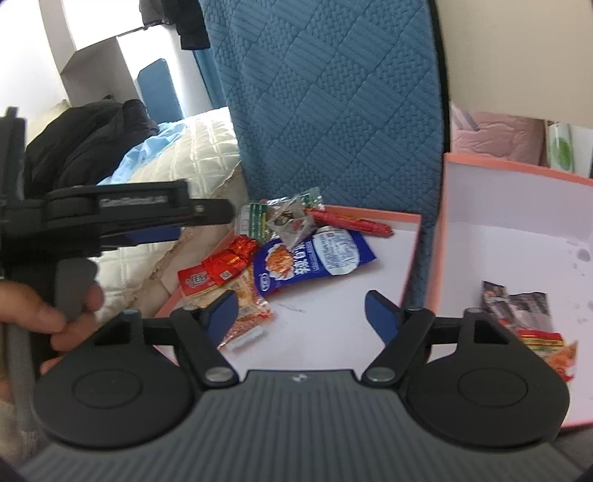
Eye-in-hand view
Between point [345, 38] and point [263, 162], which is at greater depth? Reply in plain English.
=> Point [263, 162] is the farther one.
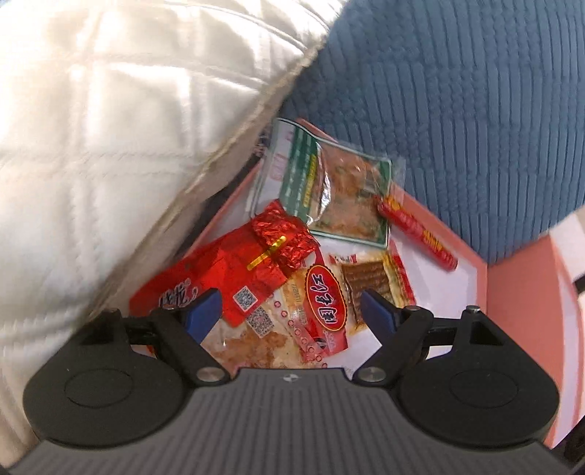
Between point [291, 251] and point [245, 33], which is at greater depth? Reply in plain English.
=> Point [291, 251] is the farther one.
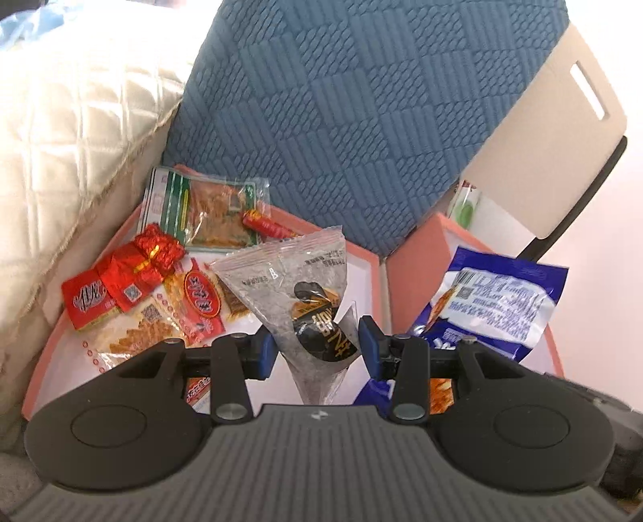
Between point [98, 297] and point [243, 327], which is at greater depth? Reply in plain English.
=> Point [243, 327] is the farther one.
